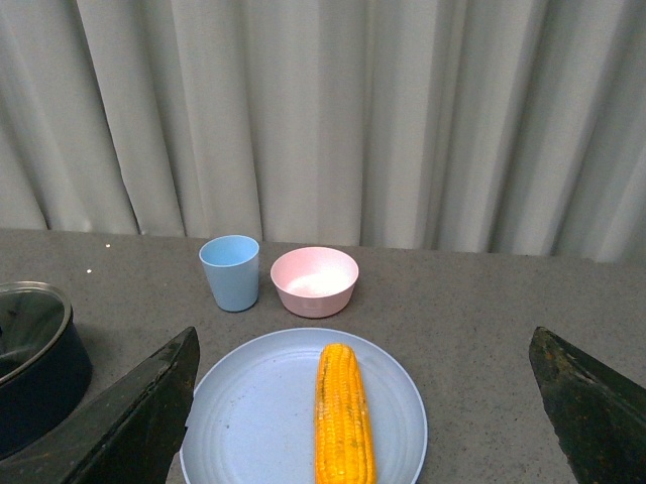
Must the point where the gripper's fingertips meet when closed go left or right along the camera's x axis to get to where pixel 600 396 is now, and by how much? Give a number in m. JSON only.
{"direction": "right", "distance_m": 0.045}

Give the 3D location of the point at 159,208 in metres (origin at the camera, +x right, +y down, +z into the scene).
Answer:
(-0.283, -0.067, 0.694)

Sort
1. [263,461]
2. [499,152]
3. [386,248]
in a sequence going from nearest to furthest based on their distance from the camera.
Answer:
1. [263,461]
2. [499,152]
3. [386,248]

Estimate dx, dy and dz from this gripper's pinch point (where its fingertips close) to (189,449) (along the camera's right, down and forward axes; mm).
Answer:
(-124, 153, 246)

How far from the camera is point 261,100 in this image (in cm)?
60.0

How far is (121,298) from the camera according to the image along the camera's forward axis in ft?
1.89

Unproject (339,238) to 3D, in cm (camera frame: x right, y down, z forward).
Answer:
(2.8, -1.5, 70.3)

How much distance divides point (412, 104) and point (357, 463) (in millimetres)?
470

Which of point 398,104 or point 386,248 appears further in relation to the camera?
point 386,248

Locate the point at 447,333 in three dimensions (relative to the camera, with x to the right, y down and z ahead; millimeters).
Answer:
(157, 110, 508)

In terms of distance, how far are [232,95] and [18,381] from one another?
431 mm

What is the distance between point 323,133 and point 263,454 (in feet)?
1.40

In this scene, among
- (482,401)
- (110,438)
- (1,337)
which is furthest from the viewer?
(1,337)

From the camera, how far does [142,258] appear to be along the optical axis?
2.188 feet

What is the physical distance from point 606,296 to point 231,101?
1.998ft

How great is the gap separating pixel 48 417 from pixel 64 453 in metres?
0.42

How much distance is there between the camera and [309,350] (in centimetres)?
46.5

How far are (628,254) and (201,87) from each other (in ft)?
2.35

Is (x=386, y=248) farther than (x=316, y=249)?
Yes

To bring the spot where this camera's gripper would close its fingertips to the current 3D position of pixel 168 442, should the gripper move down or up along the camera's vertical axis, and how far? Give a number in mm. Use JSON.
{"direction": "down", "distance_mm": 19}

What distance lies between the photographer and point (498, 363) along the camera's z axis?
464 mm

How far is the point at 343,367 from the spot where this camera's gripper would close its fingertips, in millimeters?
312

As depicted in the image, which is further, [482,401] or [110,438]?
[482,401]

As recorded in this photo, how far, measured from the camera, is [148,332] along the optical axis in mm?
516

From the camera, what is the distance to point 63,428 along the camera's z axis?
0.217ft

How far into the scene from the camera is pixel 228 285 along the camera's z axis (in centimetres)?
51.5

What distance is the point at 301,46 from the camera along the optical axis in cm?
53.9
